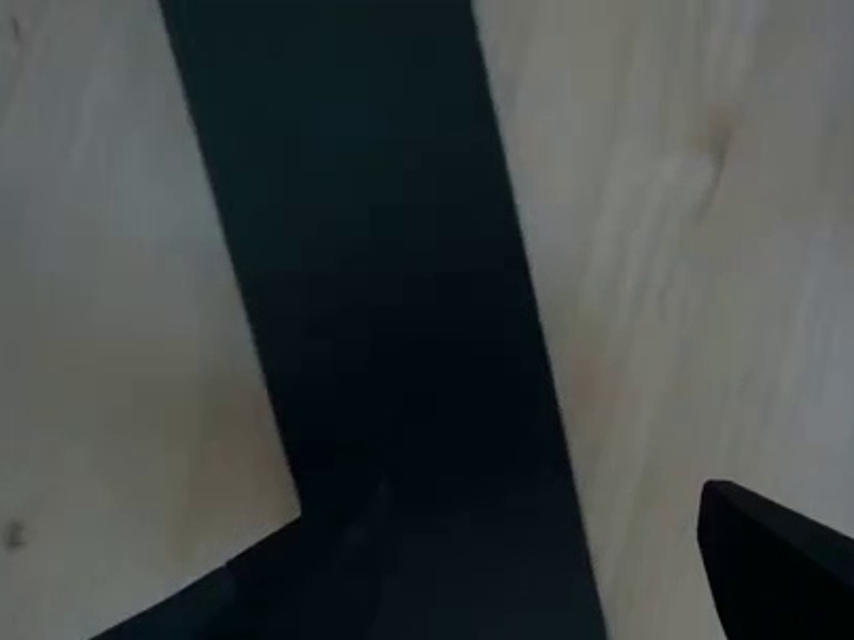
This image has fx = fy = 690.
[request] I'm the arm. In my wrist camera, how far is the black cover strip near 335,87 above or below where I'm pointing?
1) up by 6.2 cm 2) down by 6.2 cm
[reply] 1
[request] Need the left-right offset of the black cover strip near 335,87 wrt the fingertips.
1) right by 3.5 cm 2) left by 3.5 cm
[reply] 2
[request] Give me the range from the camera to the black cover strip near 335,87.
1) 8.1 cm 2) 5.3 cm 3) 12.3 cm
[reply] 3
